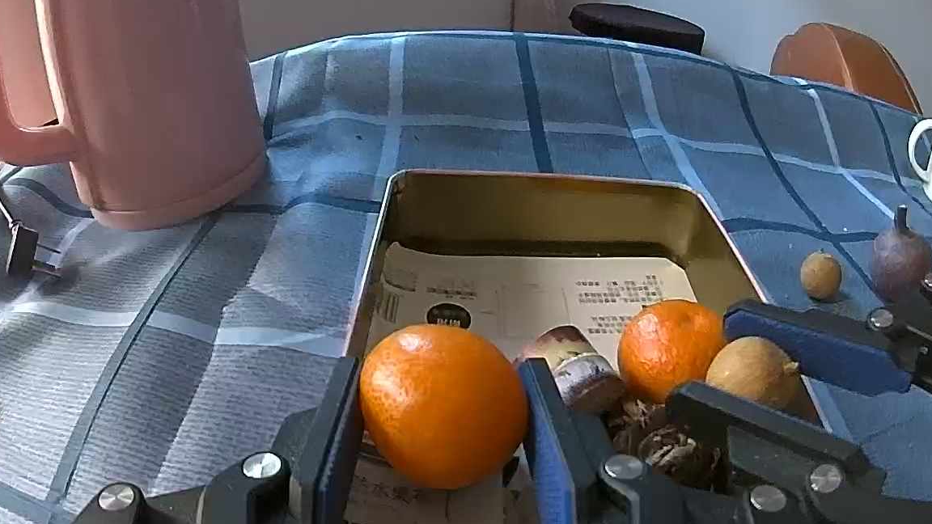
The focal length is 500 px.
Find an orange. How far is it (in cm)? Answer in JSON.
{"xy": [442, 402], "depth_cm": 9.4}
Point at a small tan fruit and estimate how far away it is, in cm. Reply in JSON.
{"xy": [753, 369], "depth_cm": 10.0}
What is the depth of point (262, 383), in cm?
17.8
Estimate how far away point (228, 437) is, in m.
0.16
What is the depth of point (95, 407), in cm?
15.6
